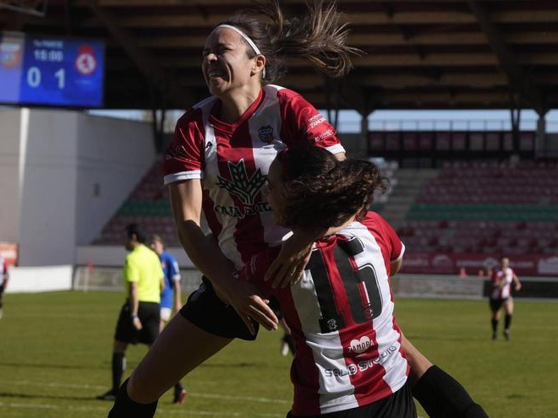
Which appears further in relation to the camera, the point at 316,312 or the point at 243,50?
the point at 243,50

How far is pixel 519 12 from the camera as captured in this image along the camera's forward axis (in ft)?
140

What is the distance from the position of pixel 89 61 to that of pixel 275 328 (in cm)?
4291

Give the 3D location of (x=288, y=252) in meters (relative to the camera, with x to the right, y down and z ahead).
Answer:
(0.03, 0.15, 4.01)

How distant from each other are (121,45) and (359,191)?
47.3 meters

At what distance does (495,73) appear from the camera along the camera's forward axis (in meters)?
50.8

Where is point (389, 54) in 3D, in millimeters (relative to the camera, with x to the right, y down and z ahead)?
(4818, -6757, 49245)

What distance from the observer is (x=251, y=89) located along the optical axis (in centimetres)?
510

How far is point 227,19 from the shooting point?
5.19 metres

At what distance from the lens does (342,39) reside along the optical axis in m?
5.24

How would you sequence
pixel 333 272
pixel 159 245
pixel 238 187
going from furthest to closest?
pixel 159 245
pixel 238 187
pixel 333 272

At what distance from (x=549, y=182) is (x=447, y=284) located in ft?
41.2

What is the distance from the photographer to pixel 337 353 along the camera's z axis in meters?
4.12

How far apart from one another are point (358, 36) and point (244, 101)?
43.0 metres

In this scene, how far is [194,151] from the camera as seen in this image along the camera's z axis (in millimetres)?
4996

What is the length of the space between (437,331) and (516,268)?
18.7m

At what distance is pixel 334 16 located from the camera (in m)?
5.26

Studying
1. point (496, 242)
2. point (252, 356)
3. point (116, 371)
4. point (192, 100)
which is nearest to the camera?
point (116, 371)

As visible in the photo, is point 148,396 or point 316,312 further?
point 148,396

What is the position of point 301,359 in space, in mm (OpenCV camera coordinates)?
(84, 561, 4200)

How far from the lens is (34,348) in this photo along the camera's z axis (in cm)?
1958

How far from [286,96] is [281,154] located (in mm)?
1029

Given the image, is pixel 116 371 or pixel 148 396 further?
pixel 116 371
